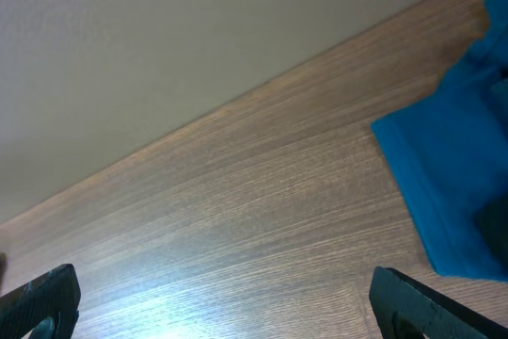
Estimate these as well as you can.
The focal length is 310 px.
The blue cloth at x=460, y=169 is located 27.6 cm from the end effector's fingertips.
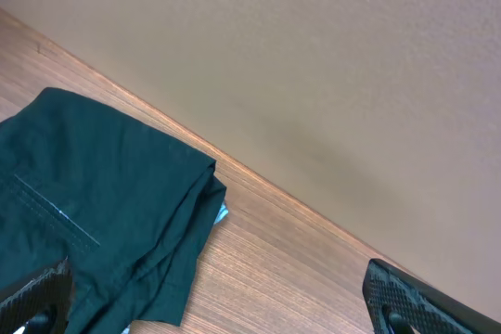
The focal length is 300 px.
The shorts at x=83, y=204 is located 30.9 cm from the end effector's fingertips.
